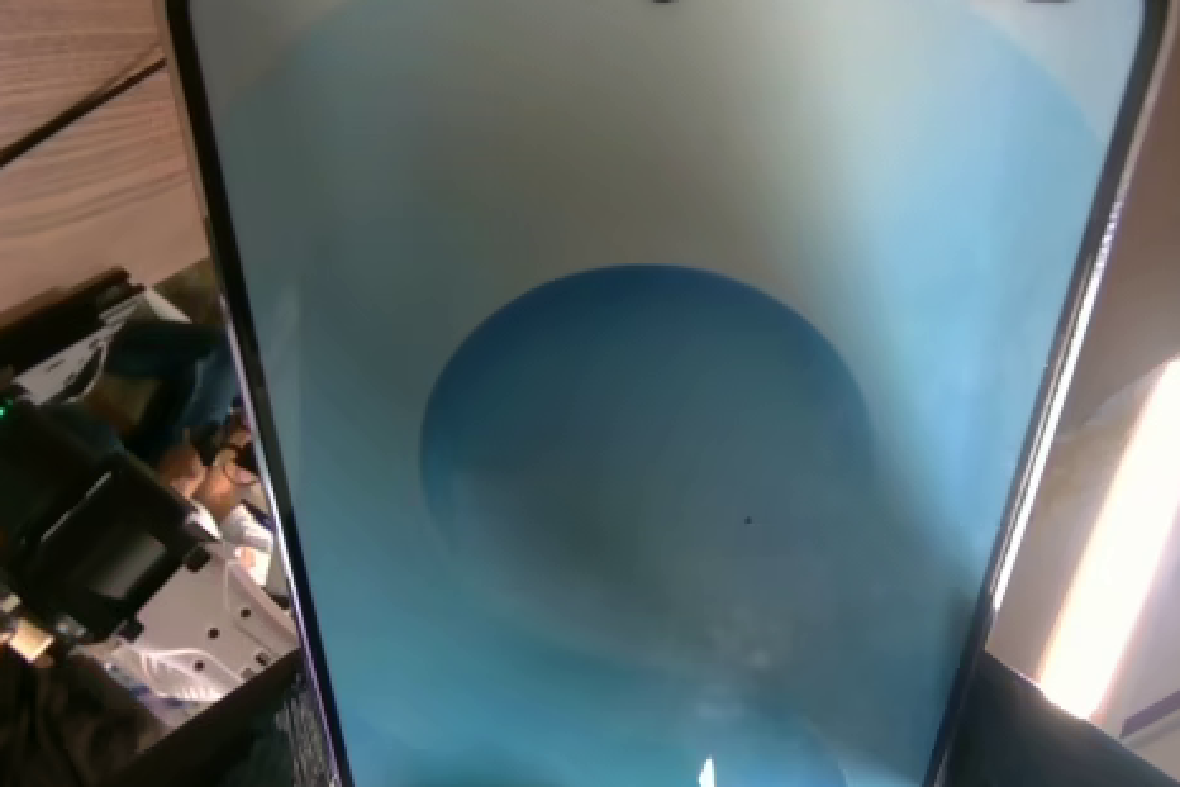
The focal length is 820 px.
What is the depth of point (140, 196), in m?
0.47
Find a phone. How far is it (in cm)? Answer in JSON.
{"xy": [662, 201], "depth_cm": 6.7}
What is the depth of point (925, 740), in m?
0.09
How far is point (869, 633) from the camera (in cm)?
8.7
